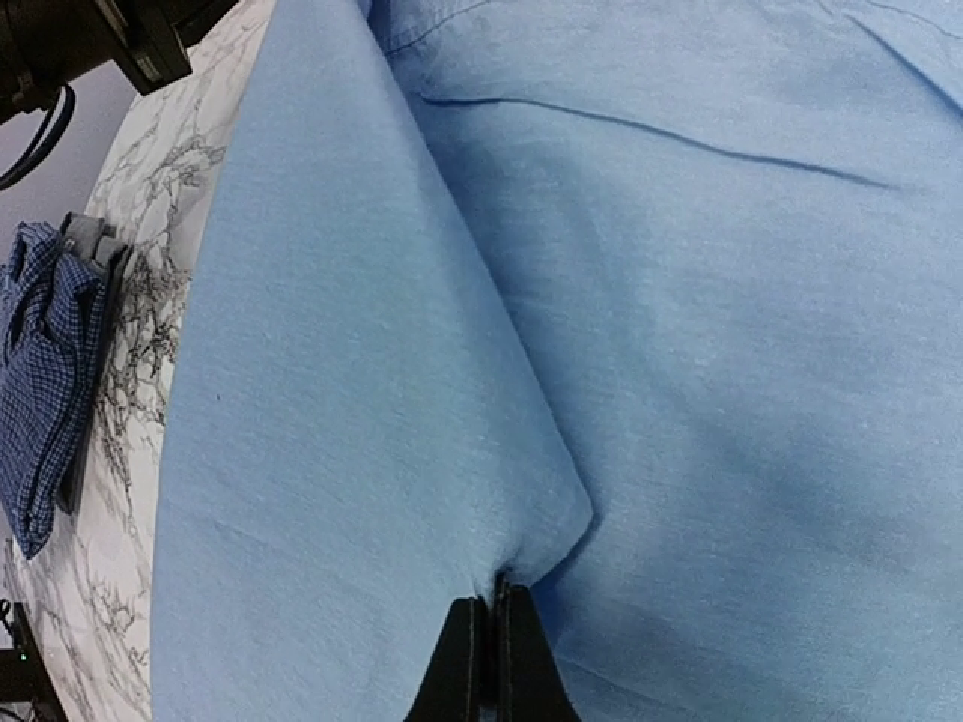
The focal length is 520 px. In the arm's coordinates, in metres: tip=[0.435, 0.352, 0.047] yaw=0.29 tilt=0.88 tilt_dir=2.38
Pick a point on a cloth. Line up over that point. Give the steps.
Cloth: pixel (703, 196)
Where the gripper would land: (540, 593)
Gap right in the image ≈ 0.052 m
Gap up in the image ≈ 0.096 m
Image right, in the arm's axes = (cos(yaw), sin(yaw)) = (cos(0.29), sin(0.29)) = (0.958, 0.286)
Image up, in the arm's axes = (-sin(yaw), cos(yaw)) = (-0.286, 0.958)
Move = gap right * image right + gap up * image up = 0.052 * (0.958, 0.286) + 0.096 * (-0.286, 0.958) = (0.022, 0.107) m
Goal = tip + move = (0.435, 0.352) + (0.022, 0.107) = (0.457, 0.459) m
Length of the move = sqrt(0.022^2 + 0.107^2) = 0.109 m
Lined up to begin with (within 0.02 m)? 0.109 >= 0.02, so no
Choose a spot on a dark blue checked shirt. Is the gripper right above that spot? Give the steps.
Dark blue checked shirt: pixel (51, 297)
Where the gripper would land: (540, 593)
Gap right in the image ≈ -0.367 m
Gap up in the image ≈ 0.158 m
Image right, in the arm's axes = (cos(yaw), sin(yaw)) = (cos(0.29), sin(0.29)) = (0.958, 0.286)
Image up, in the arm's axes = (-sin(yaw), cos(yaw)) = (-0.286, 0.958)
Move = gap right * image right + gap up * image up = -0.367 * (0.958, 0.286) + 0.158 * (-0.286, 0.958) = (-0.397, 0.046) m
Goal = tip + move = (0.435, 0.352) + (-0.397, 0.046) = (0.038, 0.398) m
Length of the move = sqrt((-0.397)^2 + 0.046^2) = 0.400 m
Lined up (within 0.02 m)? 0.400 >= 0.02, so no
